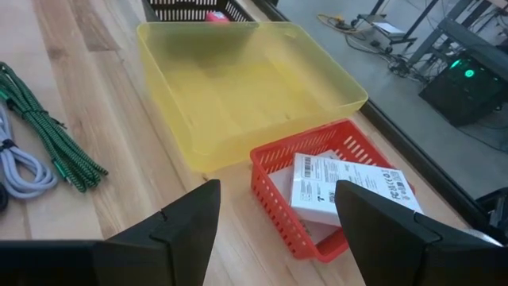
Which vertical edge of the picture, left or right, is furthest from the red basket seen at (337, 136)?
1) left
2) right
Answer: 1
With the camera turning leftward, would whatever is at the centre of the current view leave the shot later or earlier than the red basket seen at (337, 136)?
1) earlier
2) later
Answer: 2
